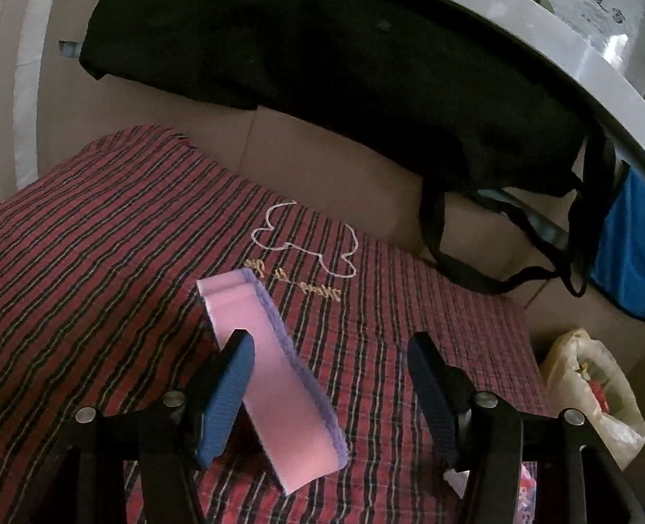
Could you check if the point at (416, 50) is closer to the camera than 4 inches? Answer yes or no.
No
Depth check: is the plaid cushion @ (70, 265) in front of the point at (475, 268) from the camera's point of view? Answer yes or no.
Yes
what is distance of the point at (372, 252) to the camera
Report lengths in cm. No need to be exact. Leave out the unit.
35
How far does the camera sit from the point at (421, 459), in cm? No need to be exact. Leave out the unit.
17
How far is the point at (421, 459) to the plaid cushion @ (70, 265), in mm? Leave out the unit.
284
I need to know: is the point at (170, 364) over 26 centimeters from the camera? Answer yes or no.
No
